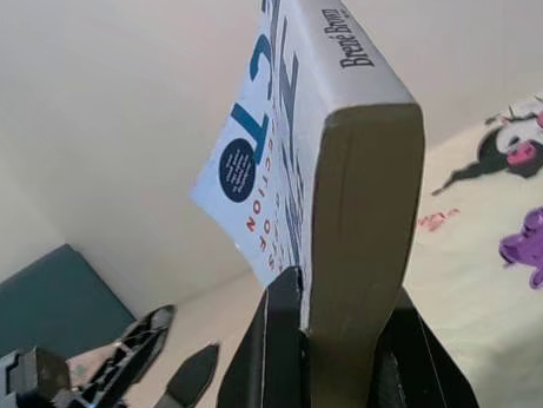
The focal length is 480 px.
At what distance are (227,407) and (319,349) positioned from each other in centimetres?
1.8

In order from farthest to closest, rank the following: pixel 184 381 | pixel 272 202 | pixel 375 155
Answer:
pixel 184 381, pixel 272 202, pixel 375 155

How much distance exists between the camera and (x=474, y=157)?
728mm

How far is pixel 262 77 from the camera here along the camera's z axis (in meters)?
0.200

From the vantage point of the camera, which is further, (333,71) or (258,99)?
(258,99)

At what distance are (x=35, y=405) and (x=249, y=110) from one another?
0.233 meters

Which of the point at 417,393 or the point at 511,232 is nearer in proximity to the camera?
the point at 417,393

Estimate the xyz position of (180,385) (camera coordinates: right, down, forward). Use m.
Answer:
(-0.063, 0.126, 0.331)

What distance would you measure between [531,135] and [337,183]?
27.50 inches

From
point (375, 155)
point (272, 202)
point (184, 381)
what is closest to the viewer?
point (375, 155)

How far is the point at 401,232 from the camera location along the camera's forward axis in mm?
65

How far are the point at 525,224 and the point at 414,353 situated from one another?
0.434 metres

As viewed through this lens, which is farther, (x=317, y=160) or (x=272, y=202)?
(x=272, y=202)

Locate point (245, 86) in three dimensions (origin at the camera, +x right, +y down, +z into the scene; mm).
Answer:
(-12, -53, 219)

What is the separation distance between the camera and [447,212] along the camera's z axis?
0.608m

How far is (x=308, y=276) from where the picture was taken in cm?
7.2

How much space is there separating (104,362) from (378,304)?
28.9 centimetres

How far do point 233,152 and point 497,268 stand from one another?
29.5 centimetres

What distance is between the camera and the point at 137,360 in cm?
31.3

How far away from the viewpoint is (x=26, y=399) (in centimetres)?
29.8

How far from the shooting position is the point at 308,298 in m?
0.072

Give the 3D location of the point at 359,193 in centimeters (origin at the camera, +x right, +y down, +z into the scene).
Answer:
(1.2, -0.1, 6.3)

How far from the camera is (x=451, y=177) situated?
0.727 meters
